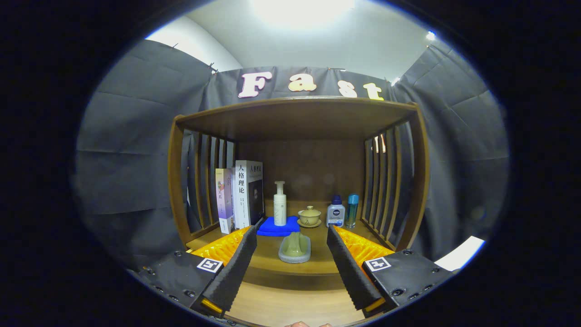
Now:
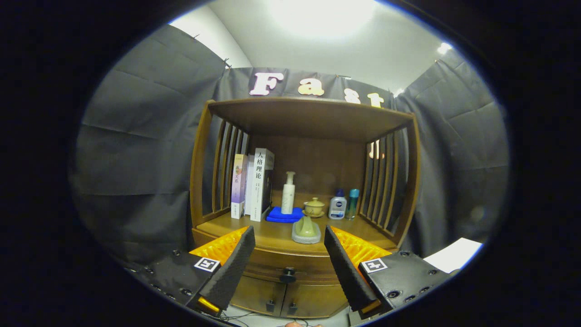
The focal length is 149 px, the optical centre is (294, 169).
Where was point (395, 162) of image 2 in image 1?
[398, 160]
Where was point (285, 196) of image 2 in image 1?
[276, 207]
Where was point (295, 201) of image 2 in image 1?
[289, 211]
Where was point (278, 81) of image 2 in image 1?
[266, 80]
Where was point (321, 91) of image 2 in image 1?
[313, 86]
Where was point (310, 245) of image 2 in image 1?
[298, 265]
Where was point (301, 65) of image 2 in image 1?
[290, 60]
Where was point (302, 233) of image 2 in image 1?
[289, 253]
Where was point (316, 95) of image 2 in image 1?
[308, 91]
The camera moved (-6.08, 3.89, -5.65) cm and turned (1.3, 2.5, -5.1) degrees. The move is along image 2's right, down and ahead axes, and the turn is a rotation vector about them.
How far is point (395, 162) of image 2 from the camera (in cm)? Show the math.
In image 1: (398, 160)
Lens distortion: too large to triangulate
Depth by eye ≈ 36.6 cm
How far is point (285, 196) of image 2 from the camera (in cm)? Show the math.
In image 1: (276, 207)
Lens distortion: too large to triangulate
Depth by eye ≈ 52.5 cm
